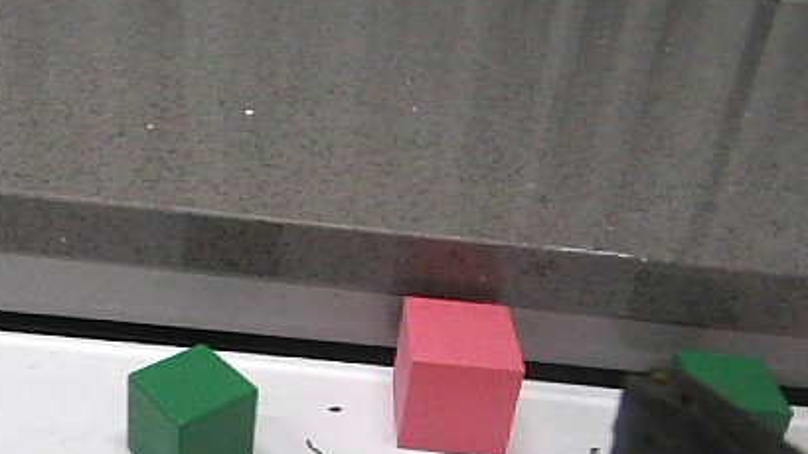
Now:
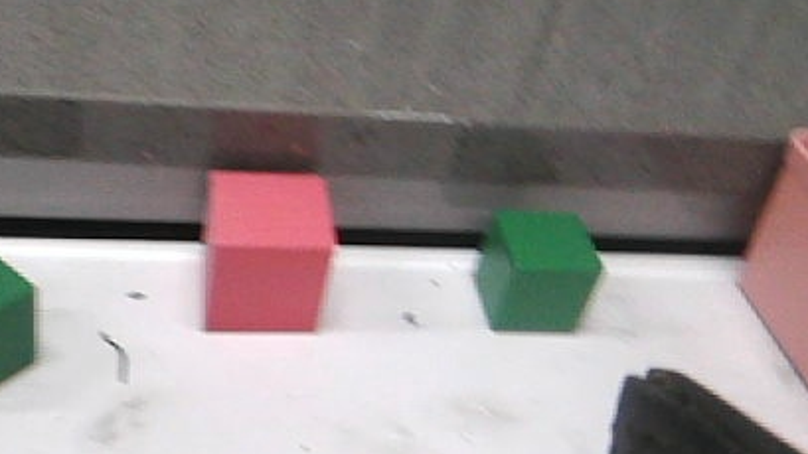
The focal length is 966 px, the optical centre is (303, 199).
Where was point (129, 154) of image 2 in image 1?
[329, 277]
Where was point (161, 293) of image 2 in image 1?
[358, 409]
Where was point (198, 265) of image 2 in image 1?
[391, 385]
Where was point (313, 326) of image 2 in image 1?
[501, 451]
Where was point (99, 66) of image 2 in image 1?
[307, 198]
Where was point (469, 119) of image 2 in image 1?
[646, 256]
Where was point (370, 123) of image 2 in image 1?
[553, 257]
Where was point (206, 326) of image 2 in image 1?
[400, 443]
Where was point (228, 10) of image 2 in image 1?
[415, 153]
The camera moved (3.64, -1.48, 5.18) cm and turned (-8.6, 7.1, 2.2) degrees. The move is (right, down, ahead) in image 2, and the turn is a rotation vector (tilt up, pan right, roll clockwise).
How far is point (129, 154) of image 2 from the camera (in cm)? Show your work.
Same point in image 1: (329, 277)
Lens distortion: small
Without the rotation = (329, 277) rotated by (8.6, -7.1, -2.2) degrees = (209, 133)
Parallax in x = 209 - 129 = 80 px
Pixels from centre = 209 - 303 = -94 px
Depth = (focal length * move right - pixels from centre * move ahead) / parallax = (966 * 3.64 - (-94) * 5.18) / 80 = (3516.24 - (-486.92)) / 80 = 4003.16 / 80 = 50.0 cm
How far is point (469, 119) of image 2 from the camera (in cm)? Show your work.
Same point in image 1: (646, 256)
Lens distortion: small
Without the rotation = (646, 256) rotated by (8.6, -7.1, -2.2) degrees = (516, 101)
Parallax in x = 516 - 469 = 47 px
Pixels from centre = 516 - 303 = 213 px
Depth = (focal length * move right - pixels from centre * move ahead) / parallax = (966 * 3.64 - 213 * 5.18) / 47 = (3516.24 - 1103.34) / 47 = 2412.9 / 47 = 51.3 cm
